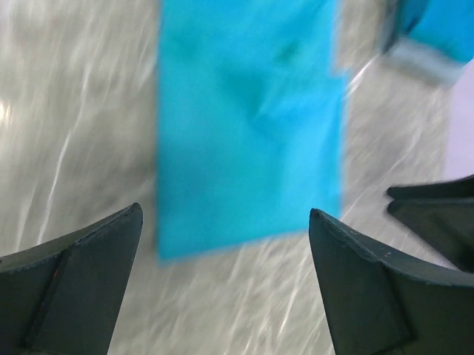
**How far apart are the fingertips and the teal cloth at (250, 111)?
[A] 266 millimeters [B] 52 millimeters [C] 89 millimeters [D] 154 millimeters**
[D]

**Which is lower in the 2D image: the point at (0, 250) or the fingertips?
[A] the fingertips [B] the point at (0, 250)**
[B]

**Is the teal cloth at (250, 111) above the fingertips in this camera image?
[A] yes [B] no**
[A]

